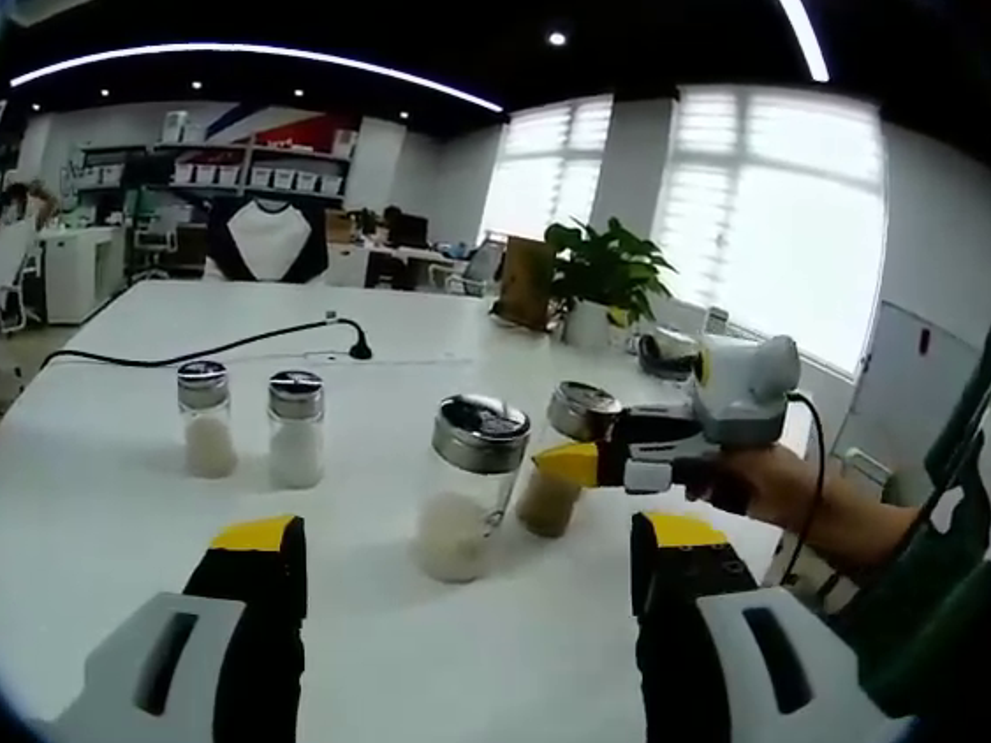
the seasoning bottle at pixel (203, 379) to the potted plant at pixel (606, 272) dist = 896 mm
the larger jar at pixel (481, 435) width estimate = 48 mm
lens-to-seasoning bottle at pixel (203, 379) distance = 220 mm
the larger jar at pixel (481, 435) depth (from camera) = 183 mm
